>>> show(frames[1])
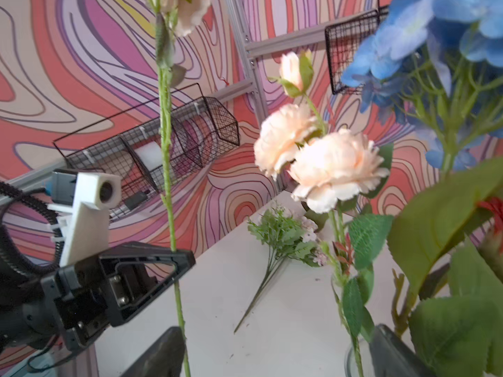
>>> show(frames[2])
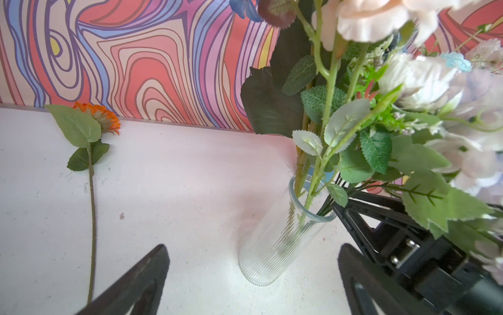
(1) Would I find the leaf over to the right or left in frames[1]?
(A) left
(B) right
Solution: (B) right
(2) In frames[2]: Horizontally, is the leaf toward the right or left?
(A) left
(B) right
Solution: (A) left
